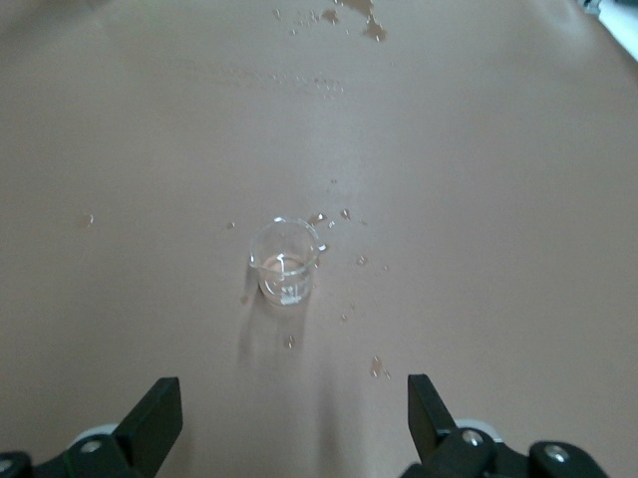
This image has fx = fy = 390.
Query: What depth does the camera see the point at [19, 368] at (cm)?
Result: 28.1 cm
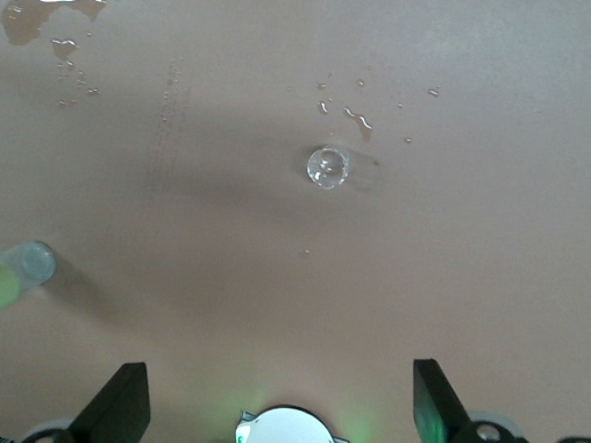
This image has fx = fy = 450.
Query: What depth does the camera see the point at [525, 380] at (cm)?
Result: 67.4 cm
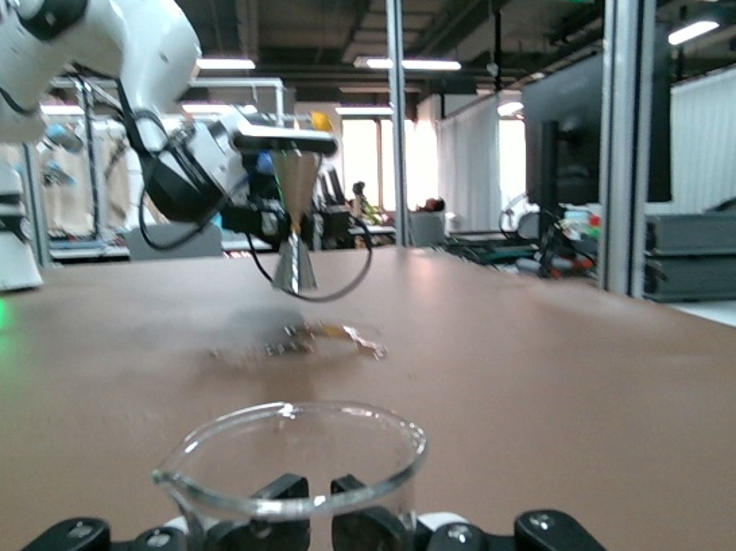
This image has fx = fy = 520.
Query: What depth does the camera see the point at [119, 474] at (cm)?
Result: 26.9 cm
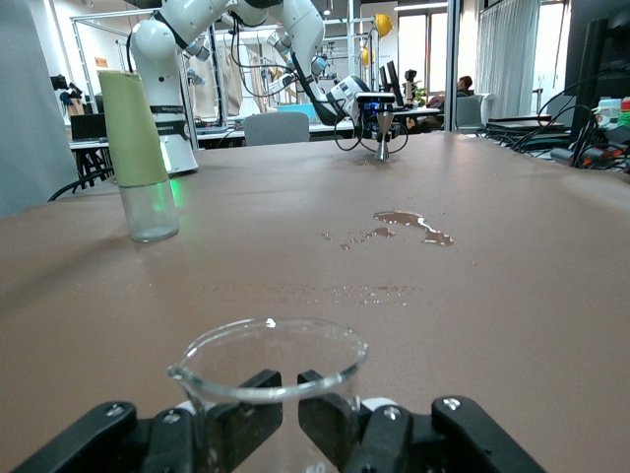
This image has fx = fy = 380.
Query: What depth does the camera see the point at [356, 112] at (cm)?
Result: 107.4 cm
